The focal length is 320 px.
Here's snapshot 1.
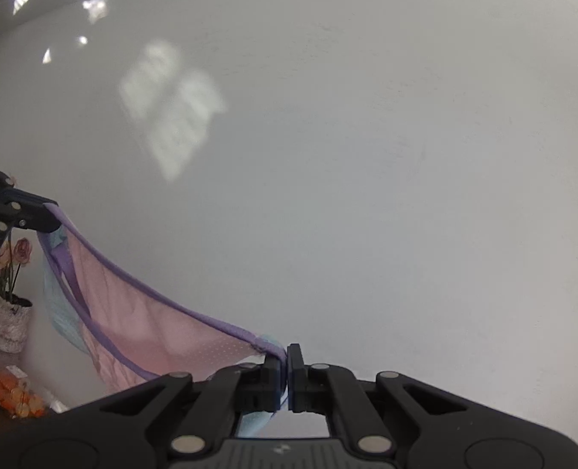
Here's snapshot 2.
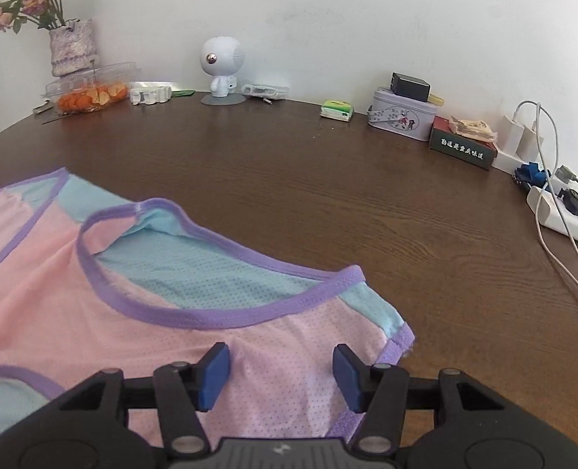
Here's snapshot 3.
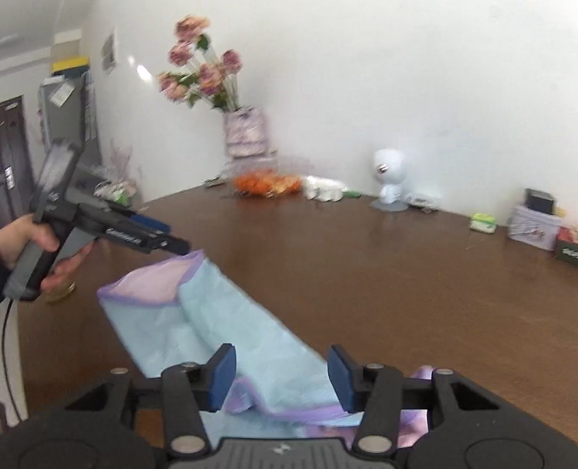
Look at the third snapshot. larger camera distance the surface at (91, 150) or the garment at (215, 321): the surface at (91, 150)
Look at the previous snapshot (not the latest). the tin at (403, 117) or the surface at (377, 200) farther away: the tin at (403, 117)
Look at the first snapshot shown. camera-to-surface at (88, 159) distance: 81.1 cm
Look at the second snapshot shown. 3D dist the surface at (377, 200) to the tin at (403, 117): 24.3 cm
